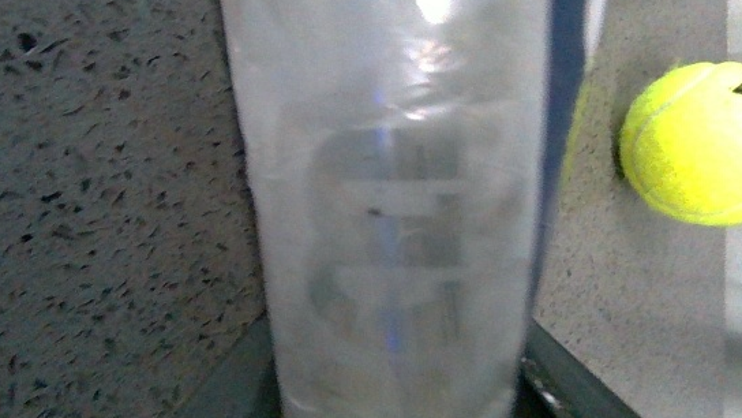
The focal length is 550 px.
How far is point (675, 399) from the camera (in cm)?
30.4
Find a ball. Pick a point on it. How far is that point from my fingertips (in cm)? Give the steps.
Where the fingertips would meet: at (378, 296), depth ≈ 10.0 cm
Ball: at (694, 144), depth ≈ 19.3 cm
Ahead = object depth − fingertip depth = 19.3 − 10.0 = 9.3 cm
Right of the fingertips ≈ 12.1 cm
Down from the fingertips ≈ -3.3 cm
Distance = √(ahead² + right² + down²) = √(9.3² + 12.1² + (-3.3)²) = 15.6 cm
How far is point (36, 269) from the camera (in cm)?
8.8
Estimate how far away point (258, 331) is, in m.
0.082
